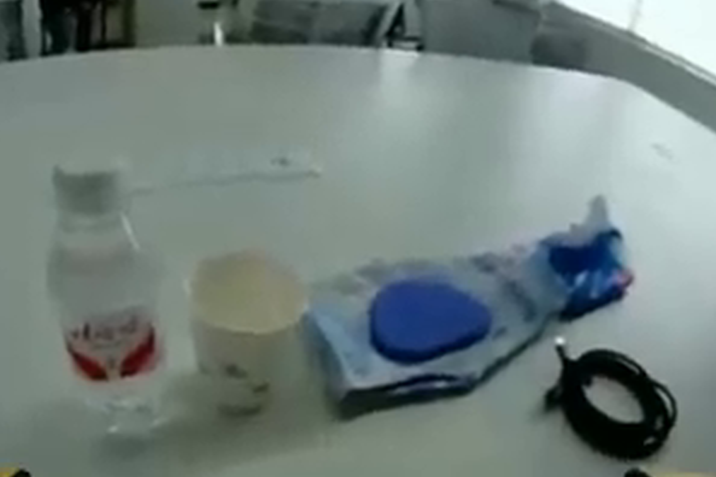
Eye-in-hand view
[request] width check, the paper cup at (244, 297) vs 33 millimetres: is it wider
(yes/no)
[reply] Yes.
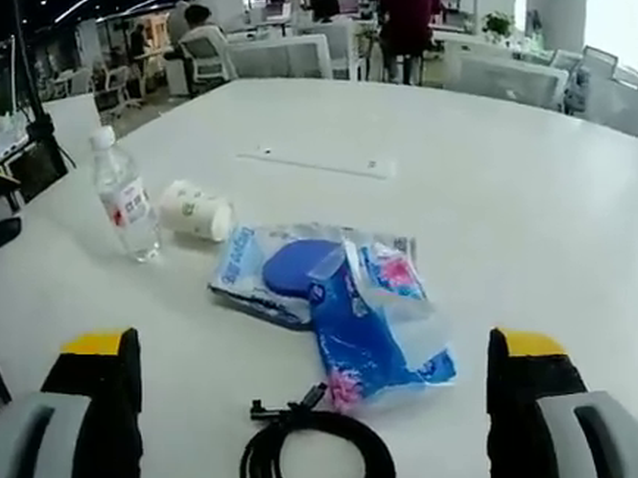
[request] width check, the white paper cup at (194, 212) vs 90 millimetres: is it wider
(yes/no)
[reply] No.
